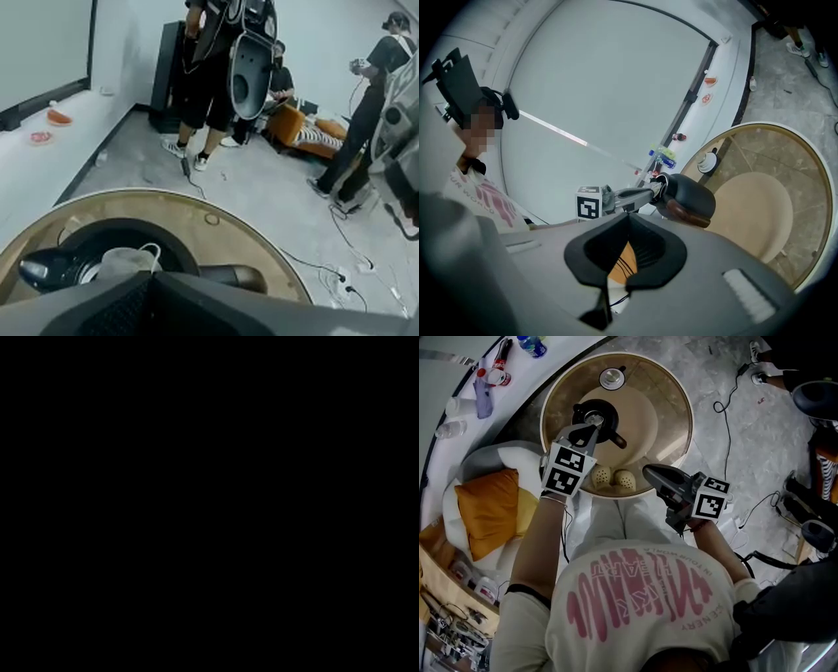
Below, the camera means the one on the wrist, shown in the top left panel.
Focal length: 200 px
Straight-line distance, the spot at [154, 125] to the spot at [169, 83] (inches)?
approximately 20.1 inches
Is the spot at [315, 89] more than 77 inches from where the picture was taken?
yes
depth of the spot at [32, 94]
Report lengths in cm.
approximately 69.1 centimetres
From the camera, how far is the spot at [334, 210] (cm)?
approximately 177.1 centimetres
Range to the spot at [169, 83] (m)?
approximately 1.958 metres
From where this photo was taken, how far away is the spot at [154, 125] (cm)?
approximately 222.7 centimetres
